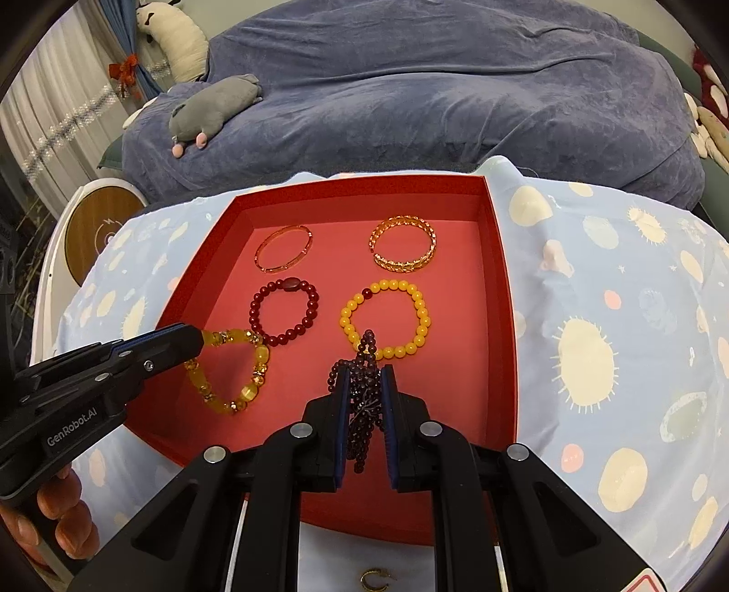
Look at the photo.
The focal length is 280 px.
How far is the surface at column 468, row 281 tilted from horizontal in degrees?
3 degrees

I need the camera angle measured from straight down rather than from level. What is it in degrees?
39 degrees

